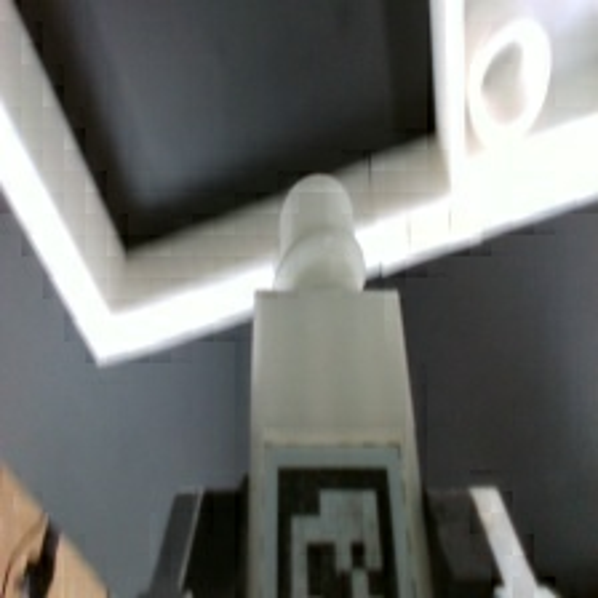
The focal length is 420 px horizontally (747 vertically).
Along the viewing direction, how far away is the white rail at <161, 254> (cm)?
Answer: 24.6 centimeters.
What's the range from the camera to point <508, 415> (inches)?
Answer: 12.7 inches.
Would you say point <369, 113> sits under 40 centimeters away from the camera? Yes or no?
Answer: Yes.
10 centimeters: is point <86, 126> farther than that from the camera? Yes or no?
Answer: Yes.
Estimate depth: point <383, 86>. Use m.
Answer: 0.213 meters.
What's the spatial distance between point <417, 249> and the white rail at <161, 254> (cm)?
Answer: 14.4 centimeters.
